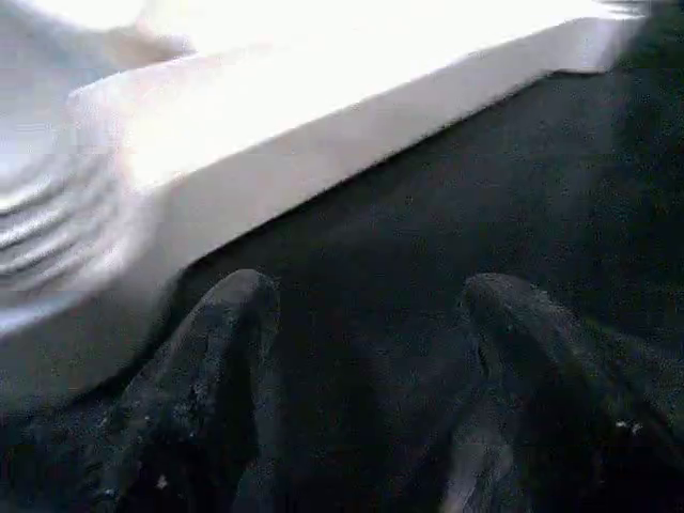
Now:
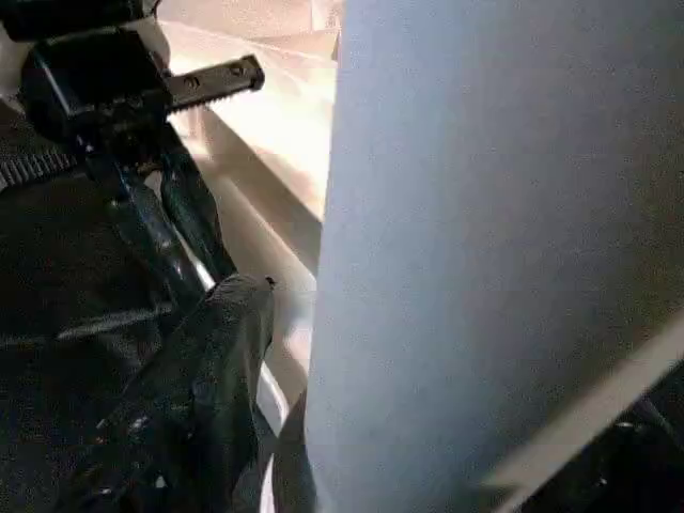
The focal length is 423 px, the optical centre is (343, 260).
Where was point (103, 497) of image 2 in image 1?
on the gripper
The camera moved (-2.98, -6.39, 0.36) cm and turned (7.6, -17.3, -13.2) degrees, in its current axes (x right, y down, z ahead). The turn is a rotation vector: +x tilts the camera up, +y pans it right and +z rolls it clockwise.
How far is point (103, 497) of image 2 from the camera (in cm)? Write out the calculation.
Same point in image 1: it moves with the camera, so can't triangulate
Depth by eye ~ 5.2 cm
